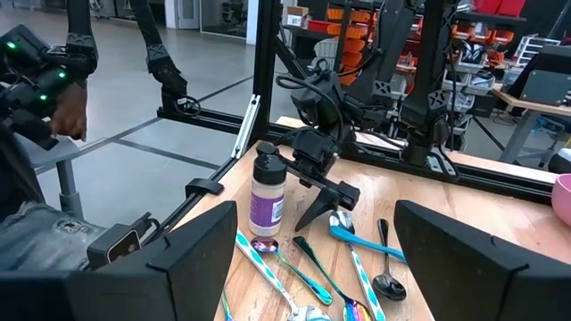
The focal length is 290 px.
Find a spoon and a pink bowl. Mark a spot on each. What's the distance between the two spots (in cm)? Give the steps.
Spoon: pixel (266, 245), depth ≈ 38.9 cm
Pink bowl: pixel (558, 204), depth ≈ 52.1 cm
Difference across the image ≈ 52.2 cm
Depth difference = 52.1 - 38.9 = 13.2 cm
Straight-line distance = sqrt(difference across the image^2 + depth difference^2) = sqrt(52.2^2 + 13.2^2) = 53.8 cm
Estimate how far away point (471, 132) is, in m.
3.310
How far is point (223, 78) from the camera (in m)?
3.946
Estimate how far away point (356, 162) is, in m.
0.656
